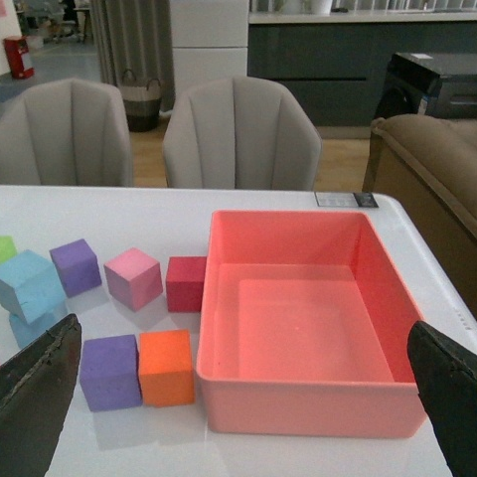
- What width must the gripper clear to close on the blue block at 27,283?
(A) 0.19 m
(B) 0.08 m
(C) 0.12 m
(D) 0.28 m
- (B)
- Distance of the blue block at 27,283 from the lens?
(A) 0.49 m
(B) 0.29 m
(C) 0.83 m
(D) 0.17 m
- (A)
